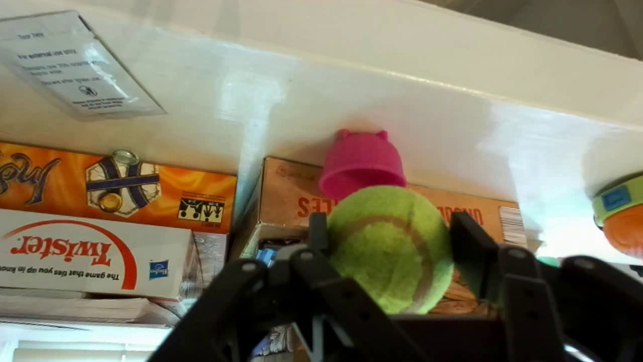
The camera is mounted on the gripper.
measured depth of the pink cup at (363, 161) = 224 mm.
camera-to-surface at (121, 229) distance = 260 mm.
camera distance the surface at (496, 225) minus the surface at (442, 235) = 177 mm.
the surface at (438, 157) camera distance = 279 mm.
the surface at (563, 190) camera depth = 326 mm.
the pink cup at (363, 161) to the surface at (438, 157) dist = 83 mm.
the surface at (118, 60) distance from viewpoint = 193 mm.
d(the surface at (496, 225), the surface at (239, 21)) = 275 mm.
